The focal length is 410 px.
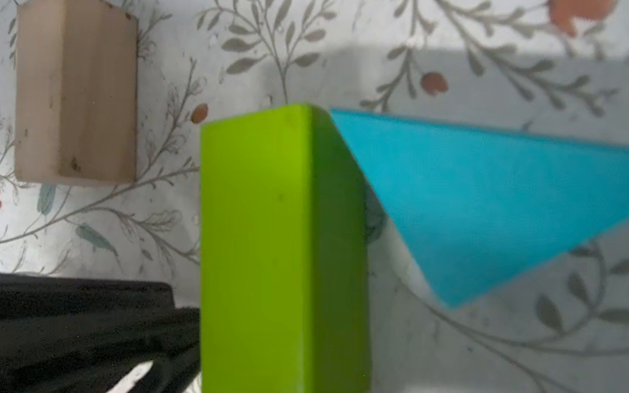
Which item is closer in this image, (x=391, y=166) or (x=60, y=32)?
(x=391, y=166)

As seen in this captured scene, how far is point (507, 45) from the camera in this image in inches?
3.63

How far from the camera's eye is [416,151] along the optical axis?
0.229ft

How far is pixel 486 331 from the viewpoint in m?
0.091

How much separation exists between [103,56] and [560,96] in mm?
136

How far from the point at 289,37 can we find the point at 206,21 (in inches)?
1.39

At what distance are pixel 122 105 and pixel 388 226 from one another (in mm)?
104

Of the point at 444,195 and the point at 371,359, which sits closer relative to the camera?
the point at 444,195

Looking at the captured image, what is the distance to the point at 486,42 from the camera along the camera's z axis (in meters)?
0.094

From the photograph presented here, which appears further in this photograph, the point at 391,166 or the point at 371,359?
the point at 371,359

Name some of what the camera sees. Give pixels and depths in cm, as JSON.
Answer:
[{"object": "teal wedge", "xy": [488, 197], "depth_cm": 6.4}, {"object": "green brick", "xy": [283, 261], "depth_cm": 8.3}]

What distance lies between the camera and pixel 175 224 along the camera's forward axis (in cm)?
13.9

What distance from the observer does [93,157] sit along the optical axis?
0.135 m

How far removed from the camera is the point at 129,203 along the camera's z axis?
15.2cm

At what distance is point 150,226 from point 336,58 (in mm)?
85

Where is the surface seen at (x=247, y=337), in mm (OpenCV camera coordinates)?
(-14, 28, 86)

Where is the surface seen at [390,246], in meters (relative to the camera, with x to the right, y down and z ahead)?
(0.018, 0.011, 0.102)

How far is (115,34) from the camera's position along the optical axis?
0.474 ft
